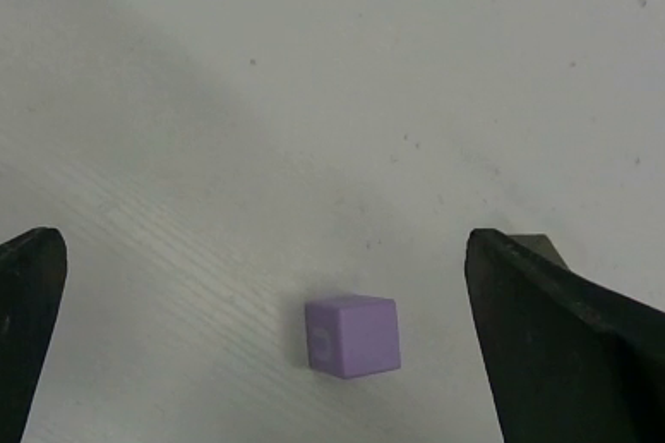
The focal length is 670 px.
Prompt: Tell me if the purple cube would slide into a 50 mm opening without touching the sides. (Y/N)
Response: Y

